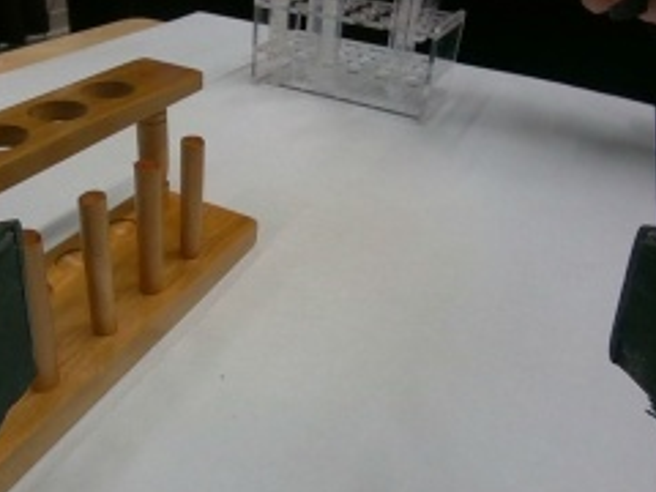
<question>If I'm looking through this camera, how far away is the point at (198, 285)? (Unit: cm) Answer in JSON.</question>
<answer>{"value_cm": 25.7}</answer>
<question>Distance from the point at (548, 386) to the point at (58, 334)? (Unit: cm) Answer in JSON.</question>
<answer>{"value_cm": 19.3}</answer>
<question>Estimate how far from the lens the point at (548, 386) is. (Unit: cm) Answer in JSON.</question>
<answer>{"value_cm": 25.0}</answer>
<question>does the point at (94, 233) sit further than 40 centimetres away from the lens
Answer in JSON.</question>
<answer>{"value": false}</answer>
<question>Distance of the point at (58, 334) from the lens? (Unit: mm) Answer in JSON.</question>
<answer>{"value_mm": 213}</answer>
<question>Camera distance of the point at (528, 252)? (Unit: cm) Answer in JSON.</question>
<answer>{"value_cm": 33.2}</answer>
